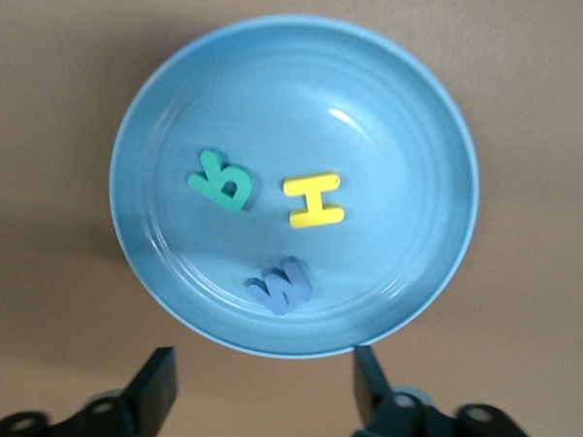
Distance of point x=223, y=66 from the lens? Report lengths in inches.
About 7.3 inches
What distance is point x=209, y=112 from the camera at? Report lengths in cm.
About 19.8 centimetres
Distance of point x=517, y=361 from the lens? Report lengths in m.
About 0.273 metres
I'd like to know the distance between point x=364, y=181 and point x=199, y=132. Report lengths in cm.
About 9.5 centimetres
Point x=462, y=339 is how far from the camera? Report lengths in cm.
About 26.6 centimetres
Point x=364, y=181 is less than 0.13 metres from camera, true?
No
